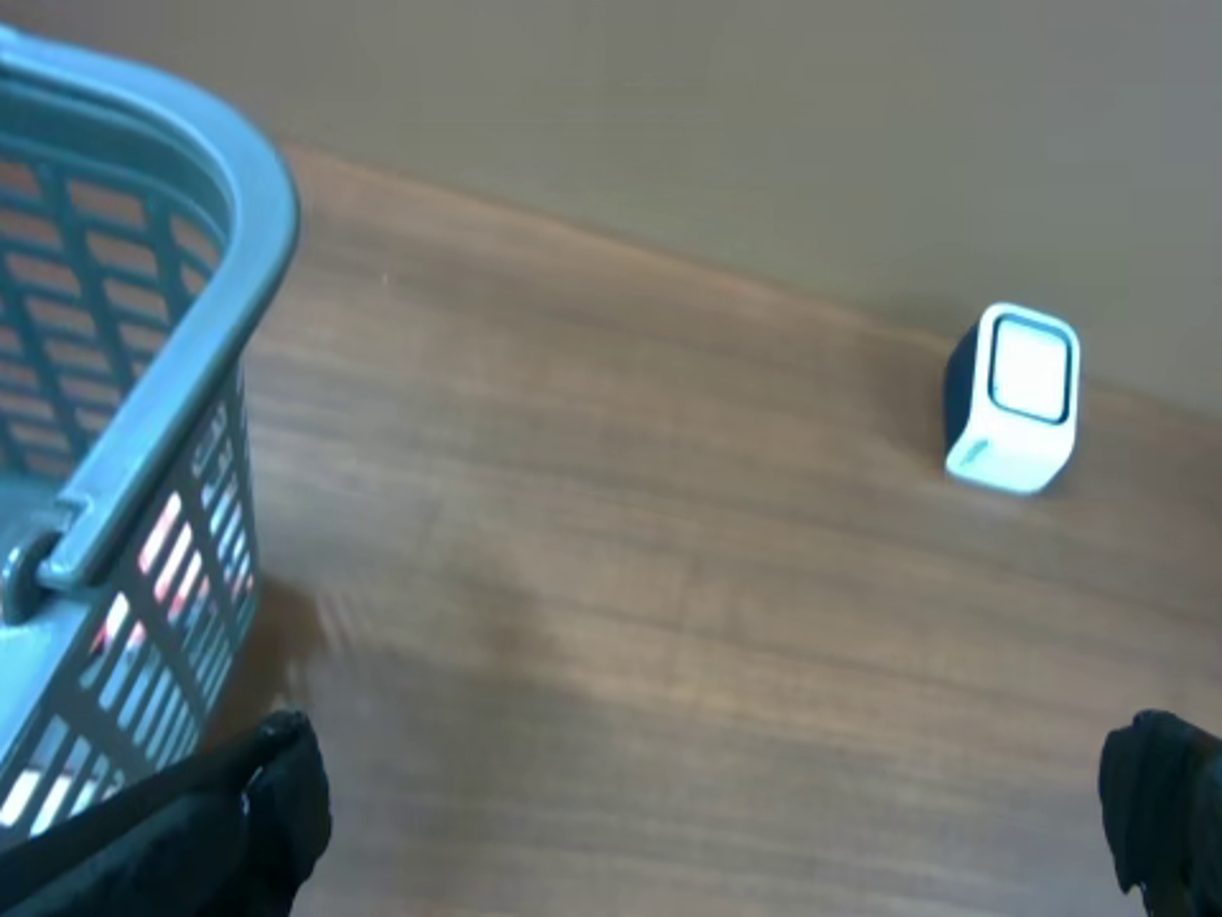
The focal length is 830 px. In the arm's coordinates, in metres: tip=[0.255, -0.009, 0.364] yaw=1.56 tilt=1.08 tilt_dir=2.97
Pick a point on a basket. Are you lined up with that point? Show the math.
Basket: pixel (103, 207)
Going straight down, the gripper lands: below the picture
Offset right in the picture ≈ -0.188 m
Offset up in the picture ≈ 0.215 m
Picture right, in the arm's axes = (cos(yaw), sin(yaw)) = (cos(1.56), sin(1.56)) = (0.011, 1.000)
Picture up, in the arm's axes = (-sin(yaw), cos(yaw)) = (-1.000, 0.011)
Move = offset right * picture right + offset up * picture up = -0.188 * (0.011, 1.000) + 0.215 * (-1.000, 0.011) = (-0.217, -0.186) m
Target = tip + move = (0.255, -0.009) + (-0.217, -0.186) = (0.038, -0.195) m
Length of the move = sqrt((-0.217)^2 + (-0.186)^2) = 0.286 m
Lined up (within 0.02 m)? 0.286 >= 0.02, so no
